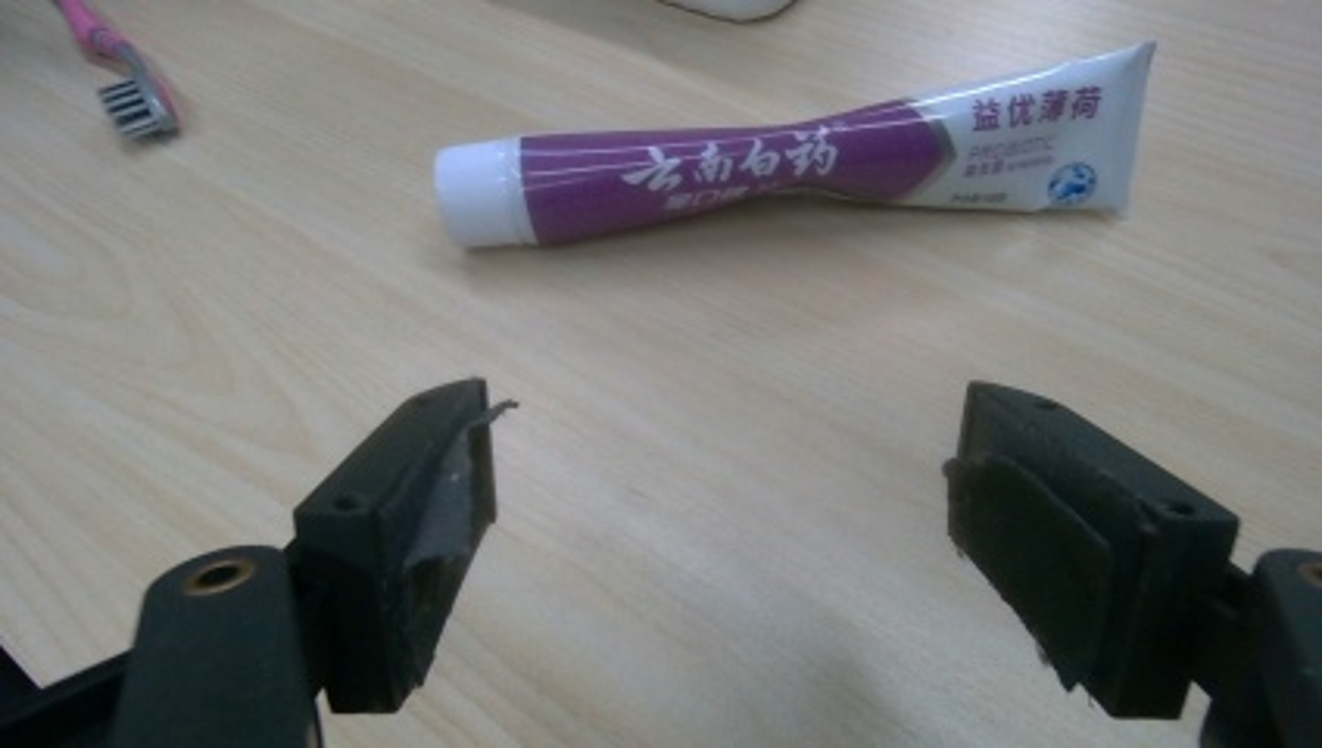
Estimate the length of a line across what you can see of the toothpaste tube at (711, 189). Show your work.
Actual span ≈ 18.5 cm
Opposite edges: (451, 228), (1136, 126)
Span in pixels = √((1136 - 451)² + (228 - 126)²) = 693 px
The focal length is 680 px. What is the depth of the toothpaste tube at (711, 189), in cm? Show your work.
Depth = focal length × actual span / span in pixels = 680 × 18.5 / 693 = 18.2 cm
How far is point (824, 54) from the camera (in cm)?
24.8
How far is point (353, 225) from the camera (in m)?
0.20
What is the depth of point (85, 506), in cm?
15.0
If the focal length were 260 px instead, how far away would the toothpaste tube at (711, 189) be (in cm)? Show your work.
Depth = focal length × actual span / span in pixels = 260 × 18.5 / 693 = 6.9 cm
